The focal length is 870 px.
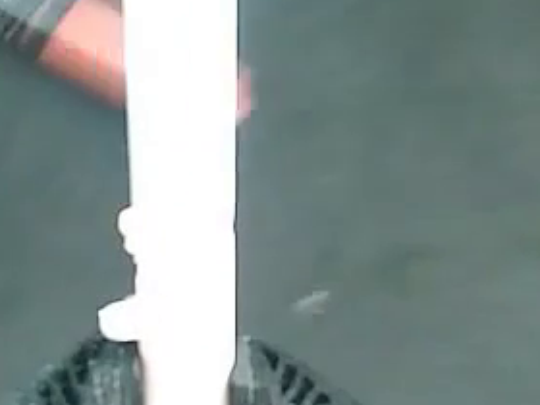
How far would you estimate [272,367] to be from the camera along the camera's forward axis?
0.13m

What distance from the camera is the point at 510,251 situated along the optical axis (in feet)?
0.81

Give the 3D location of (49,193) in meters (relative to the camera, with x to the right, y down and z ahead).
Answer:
(-0.056, -0.002, 0.217)

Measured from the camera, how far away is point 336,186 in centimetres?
23.4

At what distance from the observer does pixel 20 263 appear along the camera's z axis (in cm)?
21.6

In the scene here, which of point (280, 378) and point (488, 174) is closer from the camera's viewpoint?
point (280, 378)

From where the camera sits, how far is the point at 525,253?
0.25 meters

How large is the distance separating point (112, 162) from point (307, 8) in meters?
0.07

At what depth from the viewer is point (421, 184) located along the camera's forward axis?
24.0 cm

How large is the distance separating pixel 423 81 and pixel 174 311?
0.453ft

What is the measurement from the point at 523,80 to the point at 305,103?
2.47 inches

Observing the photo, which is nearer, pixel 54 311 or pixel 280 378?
pixel 280 378

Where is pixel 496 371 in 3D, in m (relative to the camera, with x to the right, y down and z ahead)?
(0.062, 0.047, 0.246)

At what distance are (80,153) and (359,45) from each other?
0.08 metres

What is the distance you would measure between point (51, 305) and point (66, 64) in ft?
0.20

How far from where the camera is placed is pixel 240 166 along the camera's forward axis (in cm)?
22.7

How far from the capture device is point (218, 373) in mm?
128

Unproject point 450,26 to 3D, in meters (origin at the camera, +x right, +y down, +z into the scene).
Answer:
(0.049, -0.048, 0.242)

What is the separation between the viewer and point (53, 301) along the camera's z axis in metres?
0.22

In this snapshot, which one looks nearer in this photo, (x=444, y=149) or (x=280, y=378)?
(x=280, y=378)
